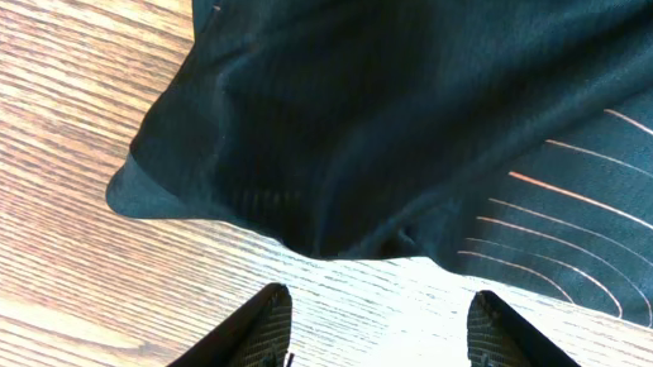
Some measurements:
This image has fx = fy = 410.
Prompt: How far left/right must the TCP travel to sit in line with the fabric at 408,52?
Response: right by 0.007 m

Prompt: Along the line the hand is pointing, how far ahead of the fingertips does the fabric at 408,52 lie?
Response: 0.027 m

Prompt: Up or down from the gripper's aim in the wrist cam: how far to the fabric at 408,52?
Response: up by 0.053 m

